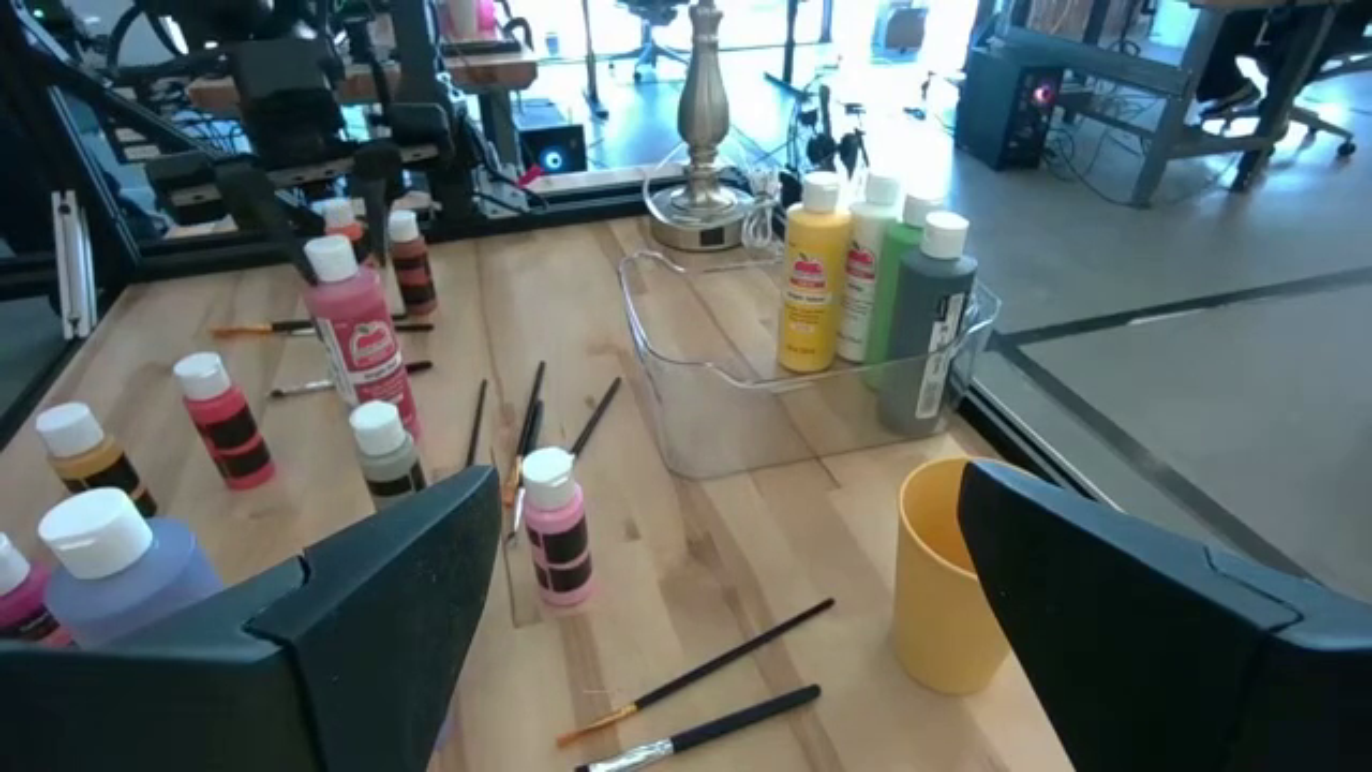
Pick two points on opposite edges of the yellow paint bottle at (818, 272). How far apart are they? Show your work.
Real size ≈ 4.5 cm
Edges: (786, 270), (844, 274)
Size in pixels = √((844 − 786)² + (274 − 270)²) = 58 px
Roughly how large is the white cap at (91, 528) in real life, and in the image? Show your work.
Real size ≈ 3.1 cm
Edges: (71, 498), (119, 569)
Size in pixels = √((119 − 71)² + (569 − 498)²) = 86 px
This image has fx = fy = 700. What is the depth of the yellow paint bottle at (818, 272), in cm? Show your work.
Distance = focal length × real size ÷ size in pixels = 700 × 4.5 ÷ 58 = 54.3 cm
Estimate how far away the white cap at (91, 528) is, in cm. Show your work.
Distance = focal length × real size ÷ size in pixels = 700 × 3.1 ÷ 86 = 25.2 cm
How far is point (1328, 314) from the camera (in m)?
2.272
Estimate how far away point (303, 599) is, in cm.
6.4
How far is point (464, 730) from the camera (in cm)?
35.2
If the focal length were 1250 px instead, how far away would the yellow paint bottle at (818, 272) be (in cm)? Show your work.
Distance = focal length × real size ÷ size in pixels = 1250 × 4.5 ÷ 58 = 97.0 cm
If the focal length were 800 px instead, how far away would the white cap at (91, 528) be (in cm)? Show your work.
Distance = focal length × real size ÷ size in pixels = 800 × 3.1 ÷ 86 = 28.8 cm
